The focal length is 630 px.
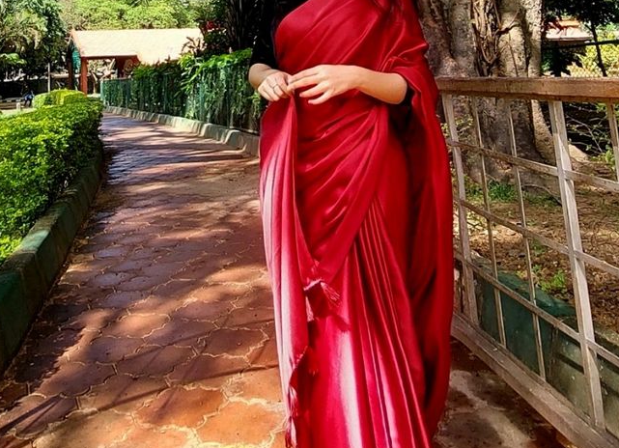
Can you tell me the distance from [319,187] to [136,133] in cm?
1374

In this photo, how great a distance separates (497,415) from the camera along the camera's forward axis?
7.22 feet

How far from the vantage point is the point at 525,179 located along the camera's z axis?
4.27 meters

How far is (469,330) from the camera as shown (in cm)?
248

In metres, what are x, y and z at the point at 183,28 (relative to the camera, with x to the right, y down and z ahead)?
(-8.26, -12.86, 41.16)

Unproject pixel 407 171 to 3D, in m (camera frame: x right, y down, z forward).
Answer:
(0.25, -0.14, 1.62)

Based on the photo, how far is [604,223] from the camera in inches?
113

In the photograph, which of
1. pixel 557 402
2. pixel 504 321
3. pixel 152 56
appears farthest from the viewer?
pixel 152 56

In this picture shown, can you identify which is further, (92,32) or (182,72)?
(92,32)

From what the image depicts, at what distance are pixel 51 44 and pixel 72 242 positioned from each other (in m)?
33.5

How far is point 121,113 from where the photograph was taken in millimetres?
24186

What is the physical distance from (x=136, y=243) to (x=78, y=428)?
253cm

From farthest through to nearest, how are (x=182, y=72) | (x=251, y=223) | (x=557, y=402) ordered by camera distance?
(x=182, y=72) > (x=251, y=223) > (x=557, y=402)

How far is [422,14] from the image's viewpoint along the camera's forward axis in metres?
4.46

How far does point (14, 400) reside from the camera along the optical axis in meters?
2.43

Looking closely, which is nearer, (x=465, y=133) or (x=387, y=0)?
(x=387, y=0)

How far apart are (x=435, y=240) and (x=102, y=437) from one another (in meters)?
1.33

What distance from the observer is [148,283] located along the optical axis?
3.72 meters

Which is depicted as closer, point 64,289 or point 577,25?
point 64,289

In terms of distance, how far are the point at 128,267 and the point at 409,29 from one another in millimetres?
2992

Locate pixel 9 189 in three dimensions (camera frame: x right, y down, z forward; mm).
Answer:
(-1789, -204, 3732)

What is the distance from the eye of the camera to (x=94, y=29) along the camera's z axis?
4416 centimetres

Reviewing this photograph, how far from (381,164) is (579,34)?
2649 cm
